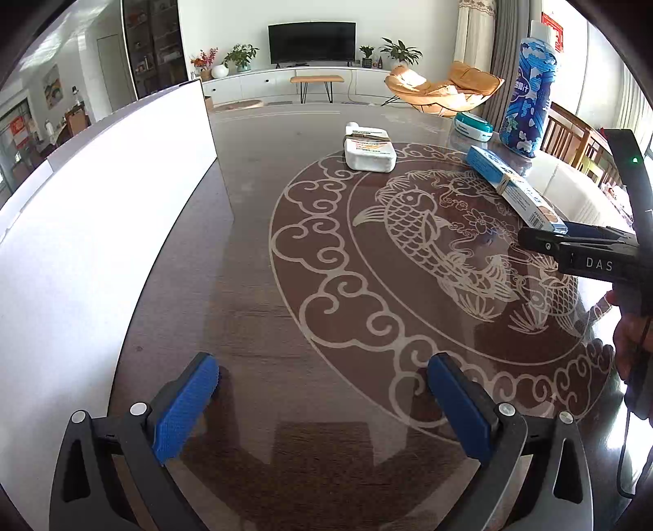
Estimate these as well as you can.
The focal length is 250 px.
[request] Depth estimate for the point at x=384, y=465, please. Use a full sentence.
[reply] In camera coordinates, the point at x=384, y=465 has a depth of 9.0 centimetres.
[request] Depth estimate for the point at x=328, y=83, please. Use a full sentence.
[reply] In camera coordinates, the point at x=328, y=83 has a depth of 191.7 centimetres.
[request] Depth estimate for the point at x=206, y=175, please. Use a full sentence.
[reply] In camera coordinates, the point at x=206, y=175 has a depth of 23.4 centimetres.
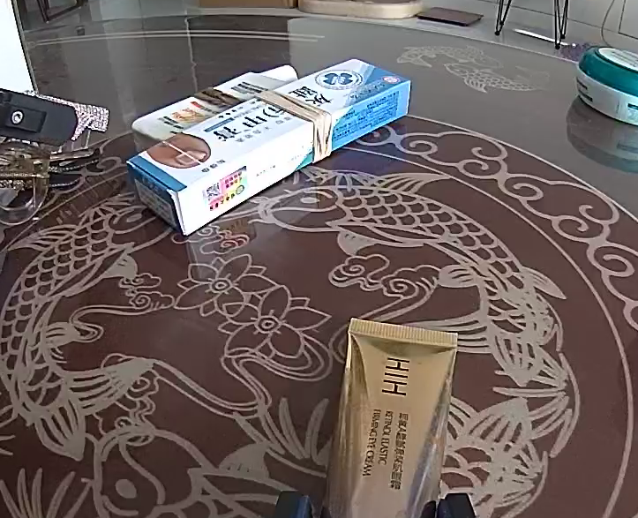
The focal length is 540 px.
[request] Depth estimate for the point at x=581, y=93, please. Use a full sentence.
[reply] In camera coordinates, the point at x=581, y=93 has a depth of 31.6 centimetres.
[request] Depth estimate for the point at x=42, y=158, please. Use a full sentence.
[reply] In camera coordinates, the point at x=42, y=158 has a depth of 23.7 centimetres.
[request] Depth estimate for the point at x=516, y=261, please. Use a full sentence.
[reply] In camera coordinates, the point at x=516, y=261 has a depth of 19.5 centimetres.
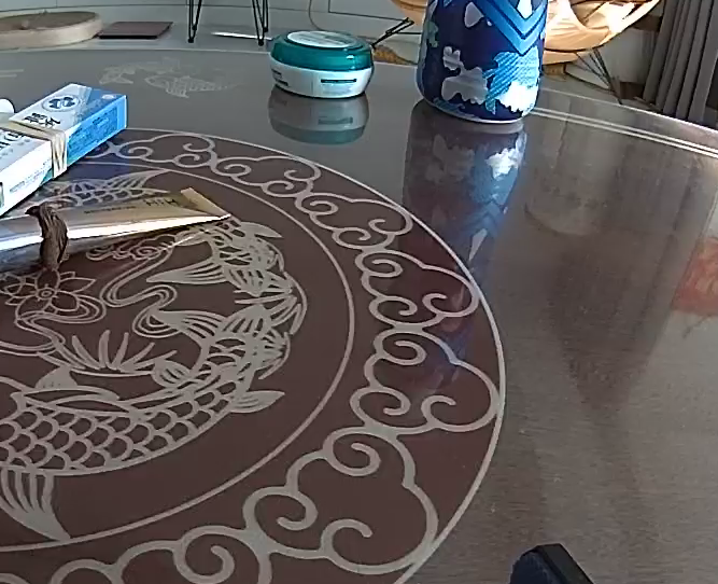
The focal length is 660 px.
[request] Depth estimate for the point at x=244, y=442, please. Use a full sentence.
[reply] In camera coordinates, the point at x=244, y=442 has a depth of 19.1 centimetres.
[request] Depth estimate for the point at x=143, y=221, please. Use a full sentence.
[reply] In camera coordinates, the point at x=143, y=221 has a depth of 26.9 centimetres.
[request] Depth estimate for the point at x=704, y=460, please. Use a full sentence.
[reply] In camera coordinates, the point at x=704, y=460 has a depth of 21.2 centimetres.
